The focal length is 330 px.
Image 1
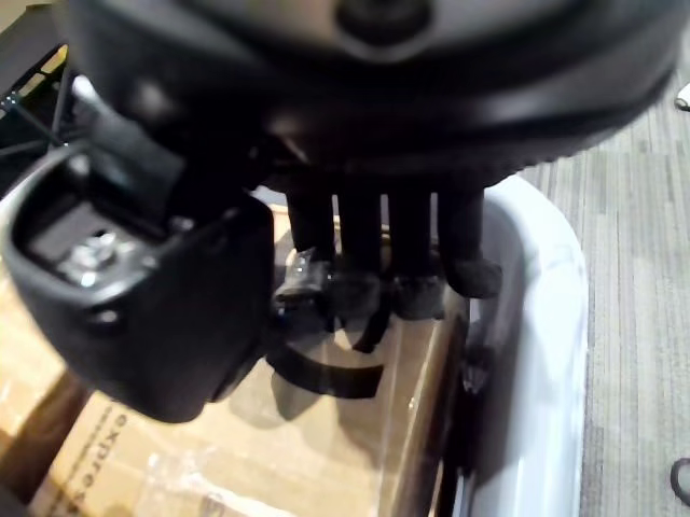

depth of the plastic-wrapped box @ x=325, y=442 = 11.9cm
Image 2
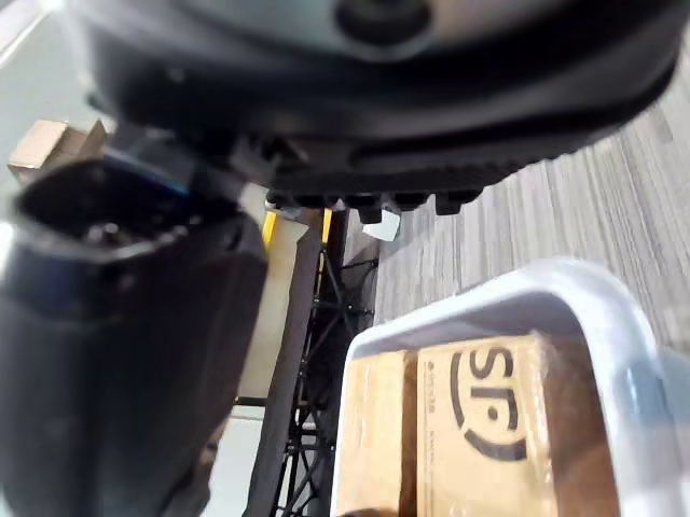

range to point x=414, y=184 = 7.1cm
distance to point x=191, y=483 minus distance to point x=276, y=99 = 2.2cm
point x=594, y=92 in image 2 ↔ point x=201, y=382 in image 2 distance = 8.4cm
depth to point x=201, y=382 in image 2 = 6.3cm
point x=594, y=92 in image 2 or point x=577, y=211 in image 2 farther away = point x=577, y=211 in image 2
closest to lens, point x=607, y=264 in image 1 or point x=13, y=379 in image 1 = point x=13, y=379 in image 1
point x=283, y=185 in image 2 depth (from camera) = 6.6cm
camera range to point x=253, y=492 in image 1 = 11.6cm
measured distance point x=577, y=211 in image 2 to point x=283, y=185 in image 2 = 102.0cm
